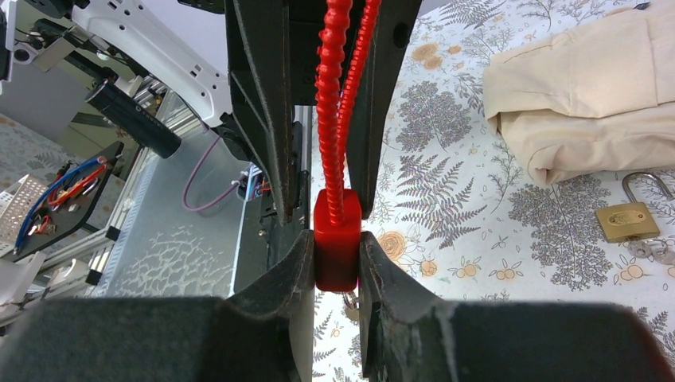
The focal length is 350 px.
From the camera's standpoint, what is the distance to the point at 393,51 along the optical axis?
0.14 m

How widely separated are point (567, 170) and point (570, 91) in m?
0.09

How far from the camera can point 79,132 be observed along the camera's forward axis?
2.22 meters

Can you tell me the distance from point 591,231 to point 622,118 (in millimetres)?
107

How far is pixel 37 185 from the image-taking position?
1239 millimetres

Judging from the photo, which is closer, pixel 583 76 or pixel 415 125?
pixel 583 76

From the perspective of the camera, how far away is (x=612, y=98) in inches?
12.85

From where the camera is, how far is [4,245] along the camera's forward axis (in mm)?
1099

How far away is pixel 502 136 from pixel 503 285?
0.614ft

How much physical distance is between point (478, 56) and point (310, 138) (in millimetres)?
300

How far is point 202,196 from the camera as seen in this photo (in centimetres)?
68.4

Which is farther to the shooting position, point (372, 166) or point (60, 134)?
point (60, 134)

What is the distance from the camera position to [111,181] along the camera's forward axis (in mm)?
1076

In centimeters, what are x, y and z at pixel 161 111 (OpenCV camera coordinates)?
(-57.8, -26.8, 110.0)

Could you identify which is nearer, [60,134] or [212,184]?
[212,184]

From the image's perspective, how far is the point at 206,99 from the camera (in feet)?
1.50

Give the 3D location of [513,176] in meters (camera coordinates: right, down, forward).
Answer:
(0.194, -0.021, 0.385)
